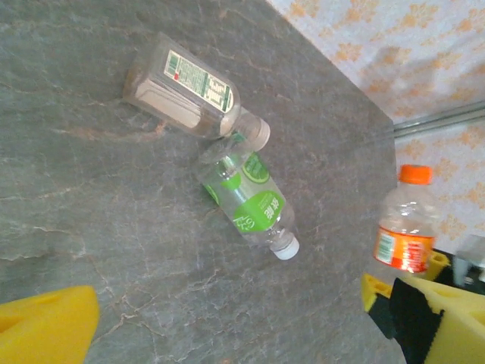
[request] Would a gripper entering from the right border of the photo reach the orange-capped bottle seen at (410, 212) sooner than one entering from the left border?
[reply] Yes.
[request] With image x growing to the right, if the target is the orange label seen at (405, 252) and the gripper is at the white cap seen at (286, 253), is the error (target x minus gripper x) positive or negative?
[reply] Positive.
